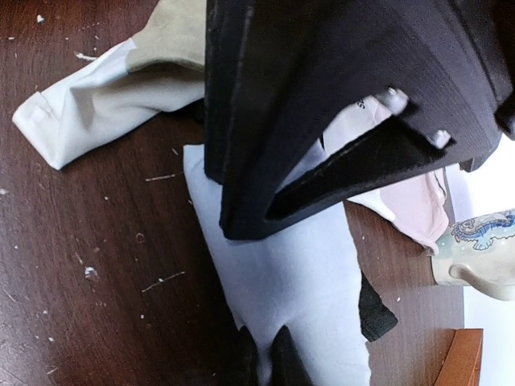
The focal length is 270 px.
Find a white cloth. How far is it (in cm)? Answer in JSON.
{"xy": [295, 277], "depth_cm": 8.5}
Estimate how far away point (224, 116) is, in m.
0.07
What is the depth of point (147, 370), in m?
0.08
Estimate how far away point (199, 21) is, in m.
0.09
